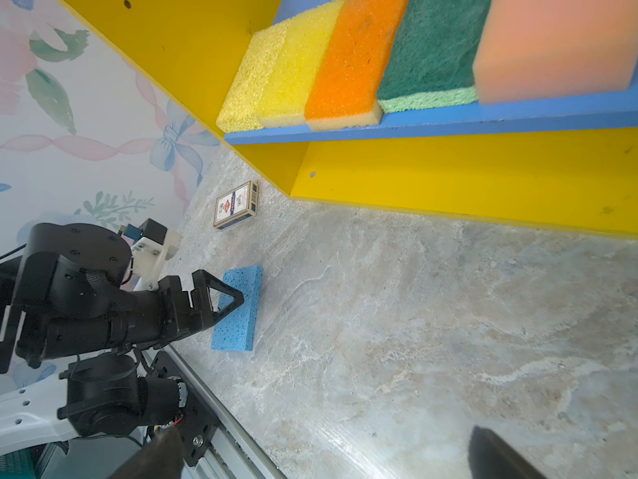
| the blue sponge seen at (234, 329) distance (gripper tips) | 376mm |
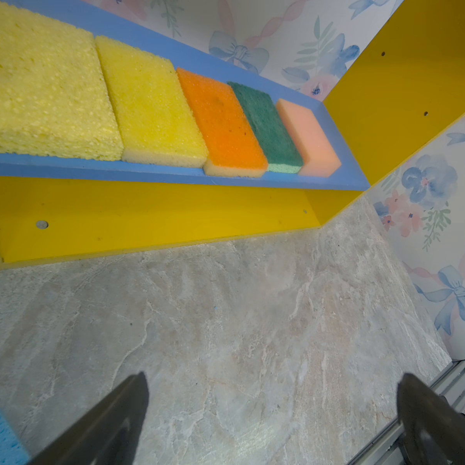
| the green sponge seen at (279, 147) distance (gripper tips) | 266mm |
